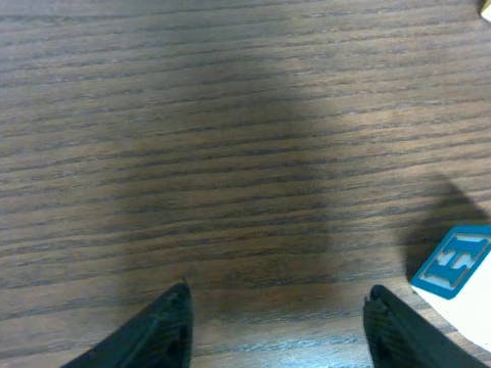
Query: Figure out whether the pale block at pixel x=485, y=280 lies left or right of the hand.
Options: right | left
Result: right
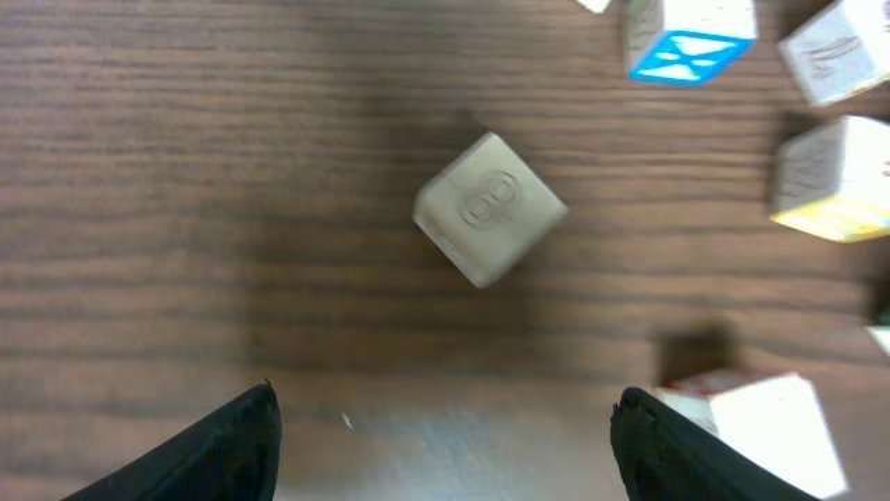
Query: Figure out whether the blue-topped block at pixel x=690, y=56 lies left or right of the hand.
Options: right | left
Result: right
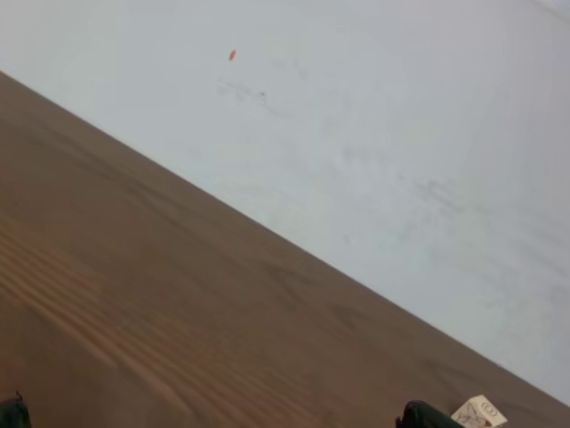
Query: Figure out whether the pale block at pixel x=477, y=415 lies left or right of the hand.
Options: left | right
Result: right
